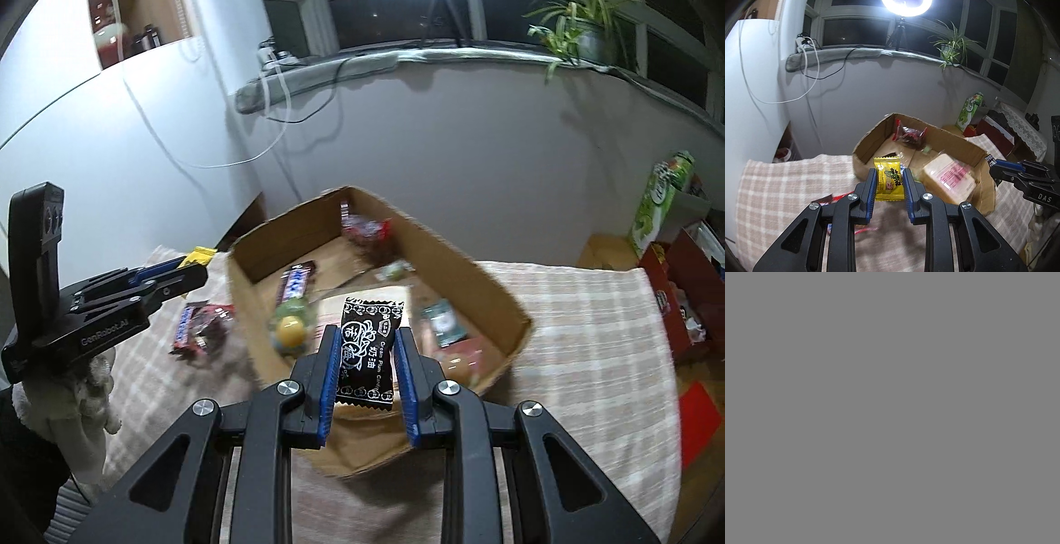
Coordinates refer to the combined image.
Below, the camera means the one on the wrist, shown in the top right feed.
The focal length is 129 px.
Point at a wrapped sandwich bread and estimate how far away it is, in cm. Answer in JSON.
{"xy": [951, 178], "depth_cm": 19.8}
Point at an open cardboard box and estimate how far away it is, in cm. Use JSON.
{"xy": [867, 144], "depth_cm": 23.9}
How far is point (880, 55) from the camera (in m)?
0.47
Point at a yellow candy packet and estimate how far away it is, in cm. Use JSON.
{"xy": [889, 179], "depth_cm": 11.2}
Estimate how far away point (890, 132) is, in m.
0.33
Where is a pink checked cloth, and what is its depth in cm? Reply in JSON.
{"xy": [788, 184], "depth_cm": 18.2}
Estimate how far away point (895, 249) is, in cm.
14.1
